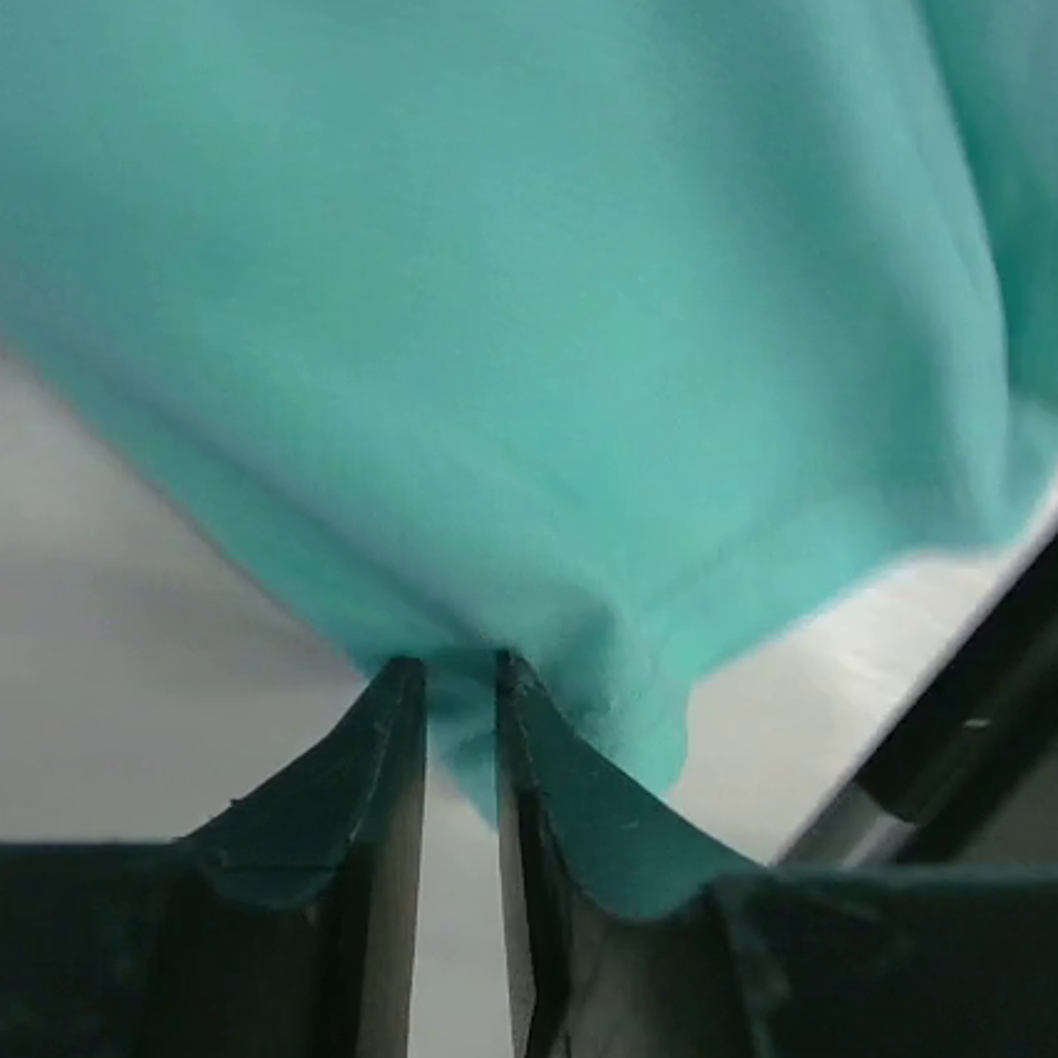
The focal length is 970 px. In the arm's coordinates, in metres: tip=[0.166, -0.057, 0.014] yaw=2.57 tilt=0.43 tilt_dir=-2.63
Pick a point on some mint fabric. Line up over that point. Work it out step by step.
Mint fabric: pixel (565, 311)
Going straight down, the gripper lands at: (453, 672)
Error right in the picture ≈ 0.018 m
Error up in the picture ≈ 0.054 m
Picture right, in the arm's axes = (cos(yaw), sin(yaw)) = (cos(2.57), sin(2.57)) = (-0.841, 0.541)
Picture up, in the arm's axes = (-sin(yaw), cos(yaw)) = (-0.541, -0.841)
Move = error right × picture right + error up × picture up = 0.018 × (-0.841, 0.541) + 0.054 × (-0.541, -0.841) = (-0.044, -0.036) m
New position = tip + move = (0.166, -0.057) + (-0.044, -0.036) = (0.122, -0.093) m
Length of the move = √((-0.044)² + (-0.036)²) = 0.057 m
Lined up to begin with (within 0.02 m)? 0.057 ≥ 0.02, so no
